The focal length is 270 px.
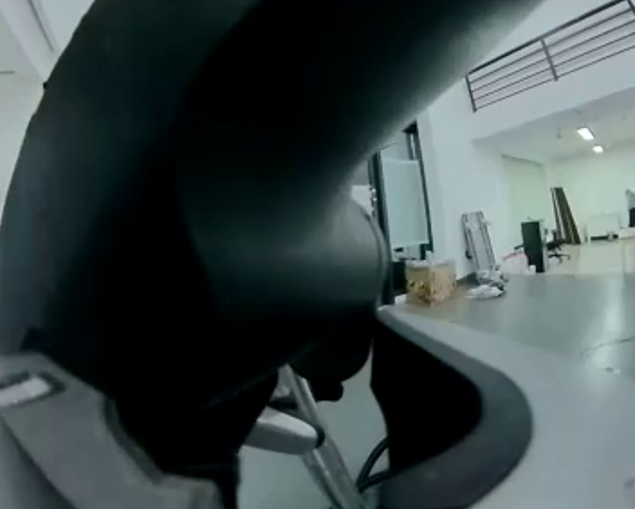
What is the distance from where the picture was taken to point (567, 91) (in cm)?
253.4

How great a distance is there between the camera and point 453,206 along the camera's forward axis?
3835 millimetres

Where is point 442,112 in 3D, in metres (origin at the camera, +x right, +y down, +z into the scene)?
(2.047, -2.188, 3.697)

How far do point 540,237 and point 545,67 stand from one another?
301.0cm

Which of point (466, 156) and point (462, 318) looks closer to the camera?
point (462, 318)

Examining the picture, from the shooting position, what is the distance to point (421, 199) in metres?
3.91

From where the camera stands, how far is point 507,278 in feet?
12.96

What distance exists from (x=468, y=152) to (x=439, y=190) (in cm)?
116.7

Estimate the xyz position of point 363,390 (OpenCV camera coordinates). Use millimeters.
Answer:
(292, 913, 1800)

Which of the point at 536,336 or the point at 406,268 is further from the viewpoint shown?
the point at 406,268

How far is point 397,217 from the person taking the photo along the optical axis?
3695 millimetres

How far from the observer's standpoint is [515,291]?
329.2 centimetres

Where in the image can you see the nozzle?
(291, 60)

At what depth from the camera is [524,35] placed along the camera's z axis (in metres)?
2.76

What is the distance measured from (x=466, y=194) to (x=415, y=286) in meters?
1.84

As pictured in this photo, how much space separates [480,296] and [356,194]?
2151mm

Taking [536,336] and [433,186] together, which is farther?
[433,186]

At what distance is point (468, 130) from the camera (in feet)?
13.27
